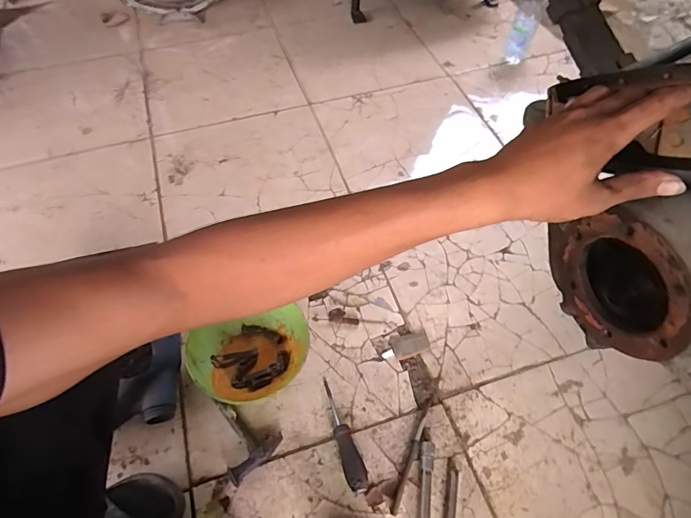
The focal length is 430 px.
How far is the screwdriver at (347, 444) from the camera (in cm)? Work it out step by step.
Opposite edges: (324, 378), (362, 493)
Real size across the view: about 18.8 cm
Apparent size = sqrt((362 - 324)^2 + (493 - 378)^2) = 121 px
Distance = focal length * real size / apparent size = 430 * 18.8 / 121 = 66.8 cm
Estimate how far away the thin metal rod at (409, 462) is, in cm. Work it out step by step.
Opposite edges: (428, 397), (394, 514)
Real size across the view: about 18.3 cm
Apparent size = sqrt((428 - 394)^2 + (514 - 397)^2) = 122 px
Distance = focal length * real size / apparent size = 430 * 18.3 / 122 = 64.5 cm
